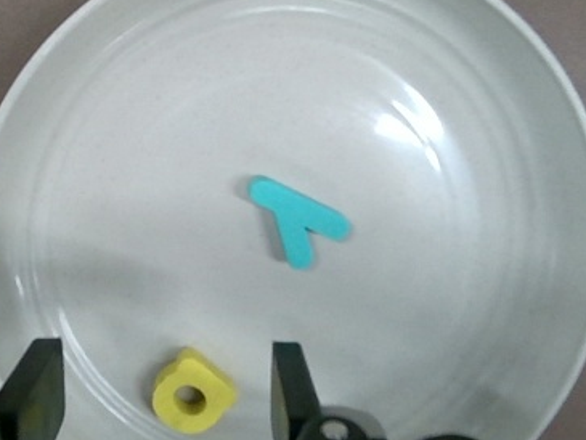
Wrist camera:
Which way should the wrist shift in the image, left or right, to go from hovering above the teal y-shape at pixel (301, 217) to hovering above the yellow letter at pixel (190, 389)?
left

Suppose the picture is mirrored left-to-right. Is the yellow letter at pixel (190, 389) then to the left or right of the teal y-shape at pixel (301, 217)?
right

